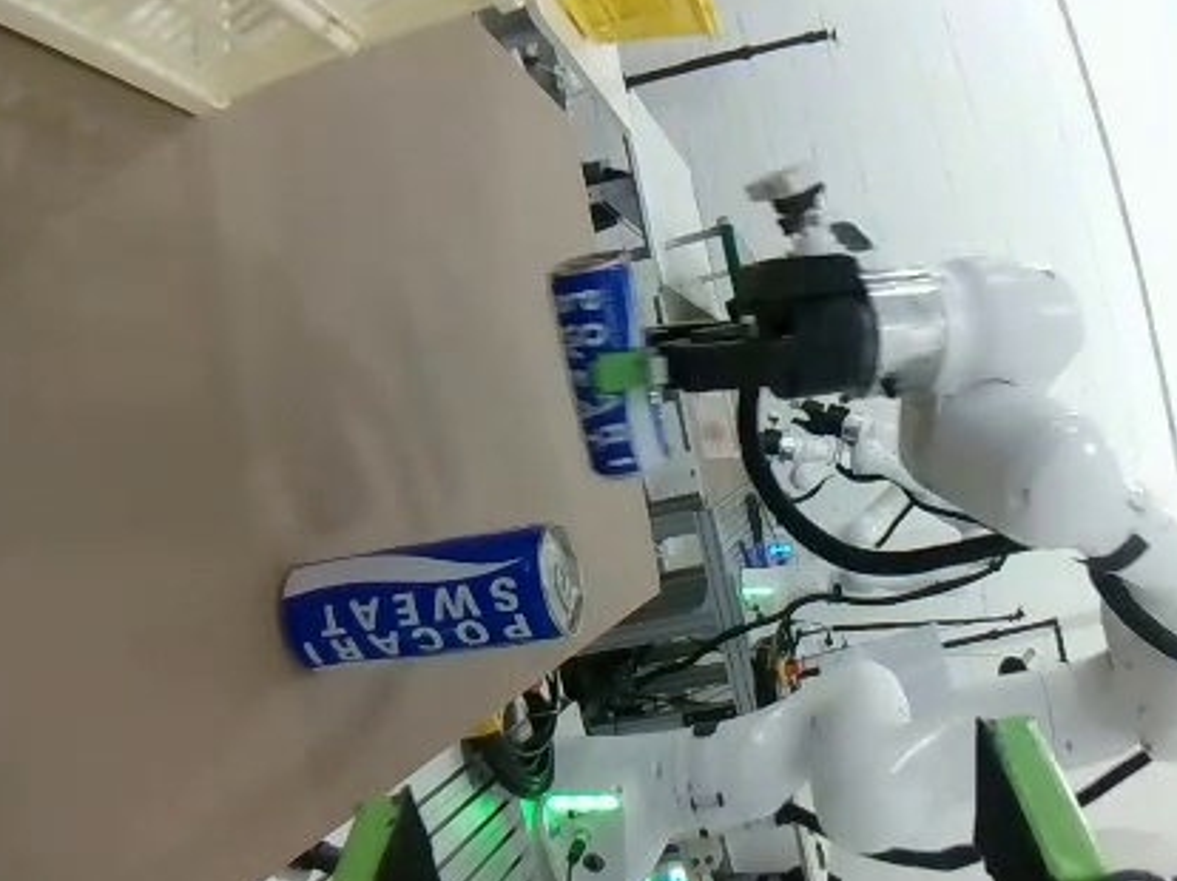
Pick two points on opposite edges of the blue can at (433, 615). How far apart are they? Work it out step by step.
True size ≈ 5.0 cm
Endpoints: (422, 543), (439, 655)
Size in pixels = √((439 - 422)² + (655 - 543)²) = 113 px
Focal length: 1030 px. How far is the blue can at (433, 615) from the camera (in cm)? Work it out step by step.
Distance from the camera = focal length · true size / size in pixels = 1030 · 5.0 / 113 = 45.6 cm
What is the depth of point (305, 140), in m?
0.55
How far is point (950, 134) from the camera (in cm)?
415.1
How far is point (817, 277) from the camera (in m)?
0.63
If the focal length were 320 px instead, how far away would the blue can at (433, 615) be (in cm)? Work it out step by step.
Distance from the camera = focal length · true size / size in pixels = 320 · 5.0 / 113 = 14.2 cm
